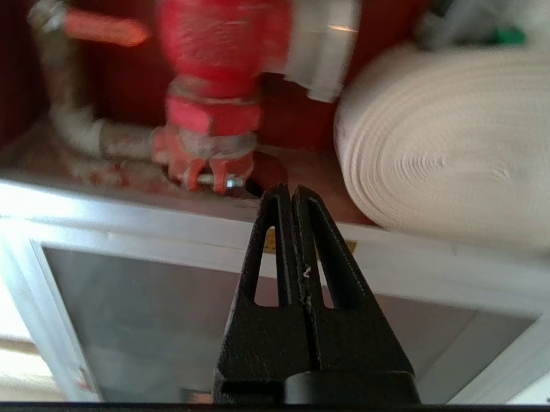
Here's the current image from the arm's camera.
Tell me the distance between the camera and pixel (539, 377).
=> roughly 47.5 centimetres
Using depth, how far is pixel (539, 377) from pixel (497, 148)?
=> roughly 33.4 centimetres
Would pixel (44, 74) be farther from the viewpoint than pixel (525, 87)?
=> yep
What's the as-the-crow-flies distance from pixel (344, 131) to pixel (410, 289)?
=> roughly 18.0 centimetres
Is pixel (497, 148) less than 77 centimetres away from where the picture was taken?
=> yep
Figure out whether pixel (410, 289) or pixel (426, 149) is nearer the camera.
=> pixel (426, 149)
Where along the depth axis is pixel (344, 131), counting from the camera?
=> roughly 34.3 centimetres
